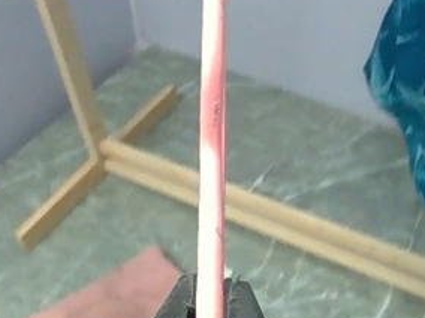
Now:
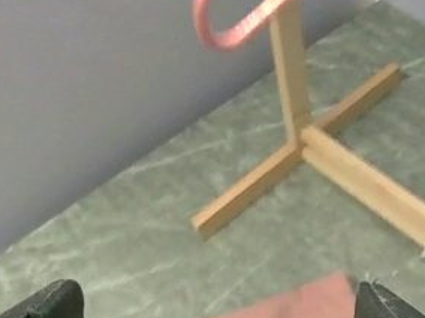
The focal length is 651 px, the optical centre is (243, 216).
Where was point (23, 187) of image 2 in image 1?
out of view
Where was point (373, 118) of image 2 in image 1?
[161, 131]
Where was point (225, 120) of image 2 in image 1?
[32, 154]
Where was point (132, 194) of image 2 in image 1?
out of view
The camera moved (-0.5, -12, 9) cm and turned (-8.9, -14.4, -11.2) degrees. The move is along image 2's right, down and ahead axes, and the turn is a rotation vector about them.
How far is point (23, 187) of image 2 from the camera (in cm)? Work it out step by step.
Same point in image 1: out of view, so can't triangulate
Estimated depth ≈ 63.6 cm
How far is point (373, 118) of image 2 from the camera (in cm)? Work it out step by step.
Same point in image 1: (161, 131)
Lens distortion: small
With the camera's turn undone = (161, 131) rotated by (8.9, 14.4, 11.2) degrees = (354, 26)
Shift in y = 26 − 118 = -92 px
Pixels from centre = 26 − 216 = -190 px
Depth = (focal length × move down − pixels from centre × move ahead) / shift = (651 × (-12) − (-190) × 9) / (-92) = (-7812 − (-1710)) / (-92) = -6102 / (-92) = 66.3 cm
